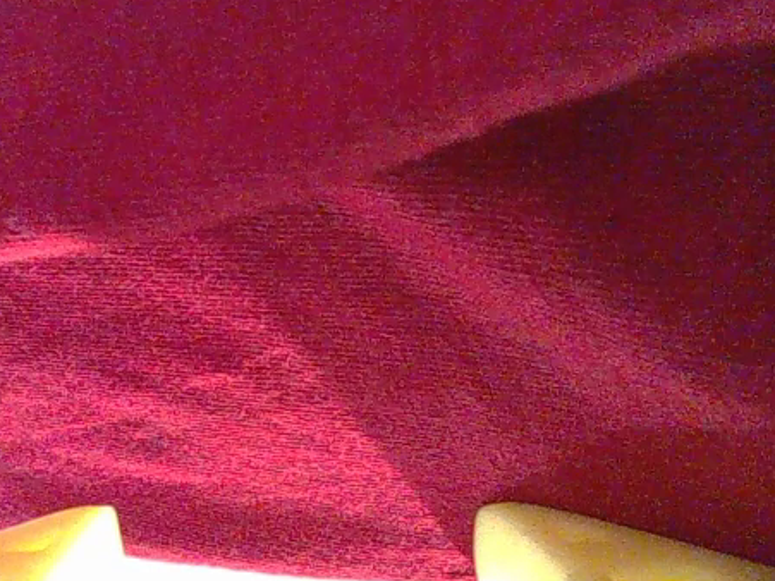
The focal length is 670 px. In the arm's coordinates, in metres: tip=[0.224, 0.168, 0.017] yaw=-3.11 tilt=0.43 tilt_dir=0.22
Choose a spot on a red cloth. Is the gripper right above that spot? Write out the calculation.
Red cloth: pixel (543, 145)
Where the gripper would land: (320, 508)
Gap right in the image ~ 0.022 m
Gap up in the image ~ 0.054 m
Image right, in the arm's axes = (cos(yaw), sin(yaw)) = (cos(-3.11), sin(-3.11)) = (-1.000, -0.032)
Image up, in the arm's axes = (-sin(yaw), cos(yaw)) = (0.032, -1.000)
Move = gap right * image right + gap up * image up = 0.022 * (-1.000, -0.032) + 0.054 * (0.032, -1.000) = (-0.020, -0.055) m
Target = tip + move = (0.224, 0.168) + (-0.020, -0.055) = (0.204, 0.113) m
Length of the move = sqrt((-0.020)**2 + (-0.055)**2) = 0.059 m
Lined up (within 0.02 m)? 0.059 >= 0.02, so no
